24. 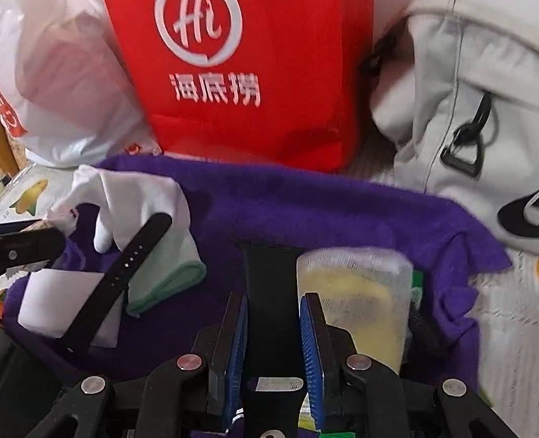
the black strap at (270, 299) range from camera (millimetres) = 119
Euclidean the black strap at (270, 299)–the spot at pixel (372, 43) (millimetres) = 254
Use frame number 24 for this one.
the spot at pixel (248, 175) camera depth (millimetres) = 263
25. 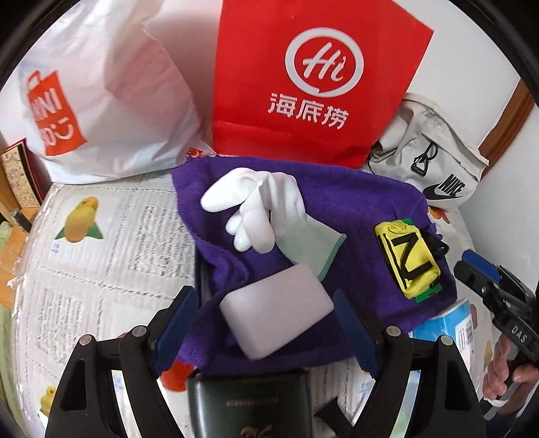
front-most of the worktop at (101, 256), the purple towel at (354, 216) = worktop
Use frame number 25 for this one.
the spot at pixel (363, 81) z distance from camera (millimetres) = 166
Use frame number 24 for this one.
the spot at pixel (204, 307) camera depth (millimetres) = 218
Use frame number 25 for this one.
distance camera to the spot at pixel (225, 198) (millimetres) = 157
